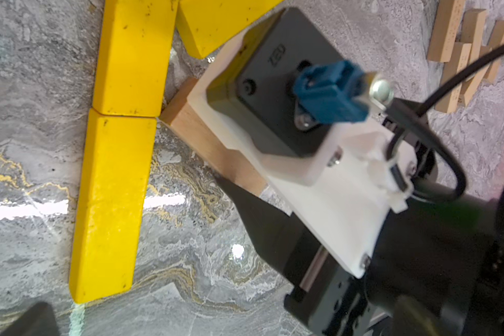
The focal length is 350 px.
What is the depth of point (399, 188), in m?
0.146
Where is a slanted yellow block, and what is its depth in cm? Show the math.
Position in the image: (120, 136)
Opposite edges: (96, 298), (123, 116)
Apparent size = sqrt((123 - 96)**2 + (298 - 116)**2) = 184 px
Actual size ~ 9.0 cm
Distance from the camera = focal length * actual size / apparent size = 350 * 9.0 / 184 = 17.1 cm
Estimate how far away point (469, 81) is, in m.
0.425
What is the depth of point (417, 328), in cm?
8.3
